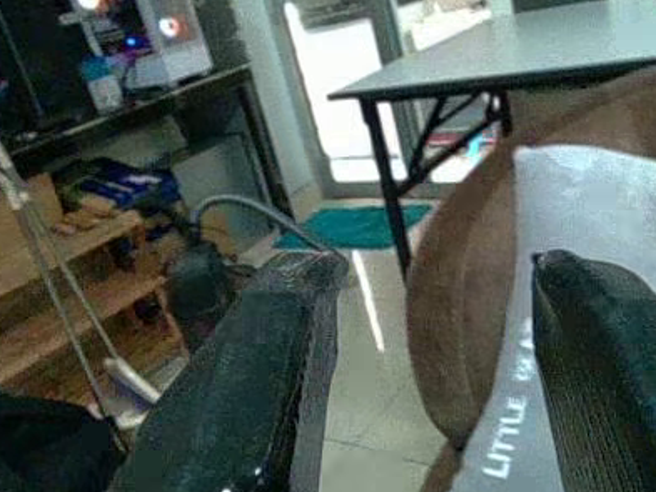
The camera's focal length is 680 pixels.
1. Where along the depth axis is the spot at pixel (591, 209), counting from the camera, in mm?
648 millimetres.
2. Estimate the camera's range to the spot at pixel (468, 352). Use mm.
721 millimetres.
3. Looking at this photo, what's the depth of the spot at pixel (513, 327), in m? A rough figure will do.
0.65 metres.
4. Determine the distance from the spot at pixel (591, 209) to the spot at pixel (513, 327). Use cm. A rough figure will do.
14 centimetres.
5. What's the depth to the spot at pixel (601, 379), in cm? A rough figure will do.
7 centimetres.
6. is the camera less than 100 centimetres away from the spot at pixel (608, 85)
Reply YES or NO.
YES.
